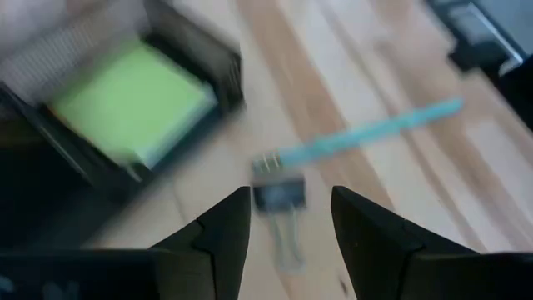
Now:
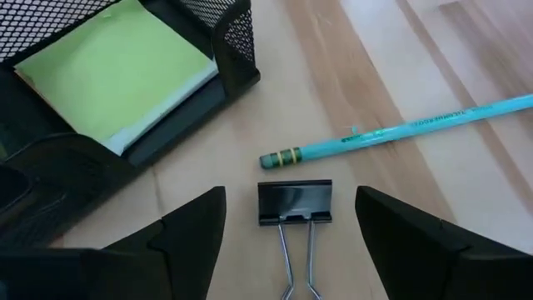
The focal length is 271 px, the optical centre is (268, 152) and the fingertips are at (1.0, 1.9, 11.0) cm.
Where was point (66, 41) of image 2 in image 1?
[83, 78]
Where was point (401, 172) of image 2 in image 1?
[353, 171]
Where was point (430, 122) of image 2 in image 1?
[369, 132]
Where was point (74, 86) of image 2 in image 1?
[95, 114]
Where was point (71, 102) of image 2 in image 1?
[93, 125]
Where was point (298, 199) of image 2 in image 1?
[282, 195]
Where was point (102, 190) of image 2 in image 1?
[133, 196]
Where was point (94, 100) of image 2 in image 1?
[114, 124]
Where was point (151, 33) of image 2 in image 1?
[154, 71]
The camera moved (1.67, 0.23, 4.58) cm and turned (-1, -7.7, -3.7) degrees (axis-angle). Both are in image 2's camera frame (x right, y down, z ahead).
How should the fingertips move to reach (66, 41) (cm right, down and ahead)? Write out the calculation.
Match in image 1: (83, 78)
Lens distortion: small
Without the rotation = (83, 78) rotated by (1, 7.7, 3.7) degrees = (136, 69)
Disparity in x = 136 - 66 = 70 px
Pixels from centre = 136 - 268 = -132 px
Depth = (focal length * move right - pixels from centre * move ahead) / disparity = (271 * 1.67 - (-132) * 4.58) / 70 = (452.57 - (-604.56)) / 70 = 1057.13 / 70 = 15.1 cm
Right of the camera: about -11.4 cm
Down from the camera: about -6.3 cm
Offset = (right, down, depth) - fingertips = (-11.4, -6.3, 15.1) - (1.0, 1.9, 11.0) = (-12.4, -8.2, 4.1) cm
Between the fingers? no
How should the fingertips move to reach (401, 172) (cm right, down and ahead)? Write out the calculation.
Match in image 1: (353, 171)
Lens distortion: small
Without the rotation = (353, 171) rotated by (1, 7.7, 3.7) degrees = (393, 174)
Disparity in x = 393 - 401 = -8 px, too small to triangulate
Depth by eye: about 13.4 cm
Right of the camera = (x - centre x) * depth / focal length = (401 - 268) * 13.4 / 271 = 6.6 cm
Down from the camera = (y - centre y) * depth / focal length = (172 - 152) * 13.4 / 271 = 1.0 cm
Offset = (right, down, depth) - fingertips = (6.6, 1.0, 13.4) - (1.0, 1.9, 11.0) = (5.6, -0.9, 2.4) cm
Between the fingers? no
